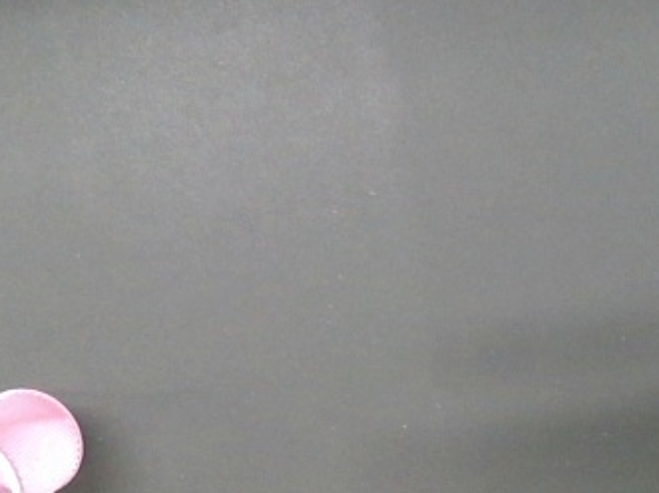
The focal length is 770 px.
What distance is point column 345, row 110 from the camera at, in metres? 0.514 metres from the camera.
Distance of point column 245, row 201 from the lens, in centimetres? Approximately 52.9 centimetres.
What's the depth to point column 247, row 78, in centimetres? That's 52.0 centimetres.
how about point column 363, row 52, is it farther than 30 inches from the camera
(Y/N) N
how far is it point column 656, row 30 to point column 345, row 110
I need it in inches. I'd say 7.9 inches.
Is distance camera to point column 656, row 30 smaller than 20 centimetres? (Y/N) N
